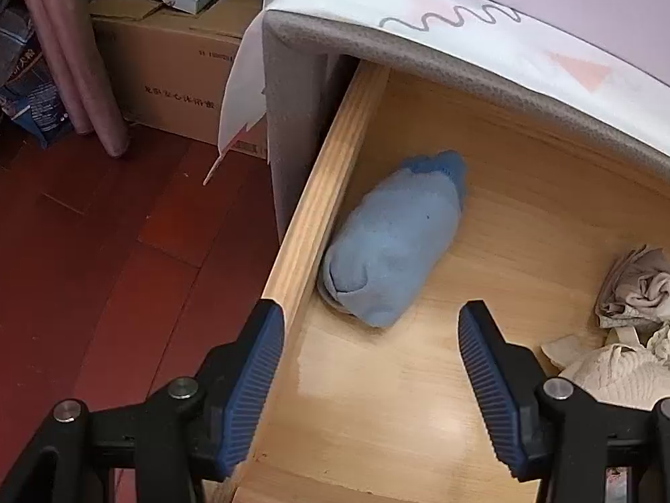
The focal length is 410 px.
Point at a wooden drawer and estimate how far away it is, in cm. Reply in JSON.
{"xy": [370, 456], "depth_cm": 19.2}
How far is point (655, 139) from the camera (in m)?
0.144
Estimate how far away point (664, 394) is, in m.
0.162
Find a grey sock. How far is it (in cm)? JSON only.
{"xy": [381, 256], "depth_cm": 19.7}
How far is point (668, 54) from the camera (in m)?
0.152
